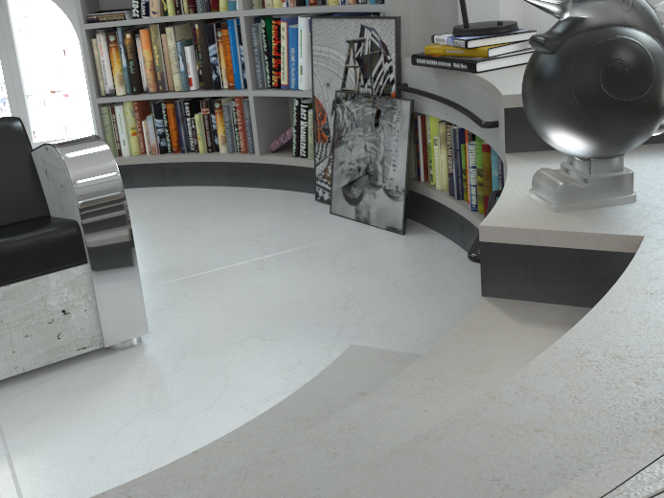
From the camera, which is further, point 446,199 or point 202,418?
point 446,199

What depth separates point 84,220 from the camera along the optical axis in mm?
2494

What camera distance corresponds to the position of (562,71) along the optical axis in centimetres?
186

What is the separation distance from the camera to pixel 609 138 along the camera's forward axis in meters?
1.88

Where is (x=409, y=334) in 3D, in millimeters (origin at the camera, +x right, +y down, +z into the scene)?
(235, 261, 2627)

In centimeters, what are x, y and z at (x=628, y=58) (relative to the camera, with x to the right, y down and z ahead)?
(63, -40, 183)

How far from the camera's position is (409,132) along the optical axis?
3391mm

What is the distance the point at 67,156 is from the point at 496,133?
132 cm

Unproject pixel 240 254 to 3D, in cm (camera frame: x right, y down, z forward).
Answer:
(-37, 2, 344)

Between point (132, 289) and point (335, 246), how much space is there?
3.40 feet

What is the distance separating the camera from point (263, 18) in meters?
4.08

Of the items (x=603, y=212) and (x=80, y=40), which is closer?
(x=603, y=212)

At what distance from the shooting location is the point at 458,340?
1791mm

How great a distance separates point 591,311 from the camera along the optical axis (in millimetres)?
1468

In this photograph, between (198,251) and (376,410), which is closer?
(376,410)

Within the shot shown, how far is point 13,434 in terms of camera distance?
2.24 m

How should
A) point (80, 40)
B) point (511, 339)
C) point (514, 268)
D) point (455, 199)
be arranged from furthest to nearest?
point (80, 40), point (455, 199), point (514, 268), point (511, 339)

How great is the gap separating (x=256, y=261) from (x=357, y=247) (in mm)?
409

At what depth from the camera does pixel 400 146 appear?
344cm

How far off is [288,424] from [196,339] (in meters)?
0.92

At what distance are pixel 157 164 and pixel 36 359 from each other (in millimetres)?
2173

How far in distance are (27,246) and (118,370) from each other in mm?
460

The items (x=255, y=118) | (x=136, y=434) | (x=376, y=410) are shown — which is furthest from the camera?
(x=255, y=118)
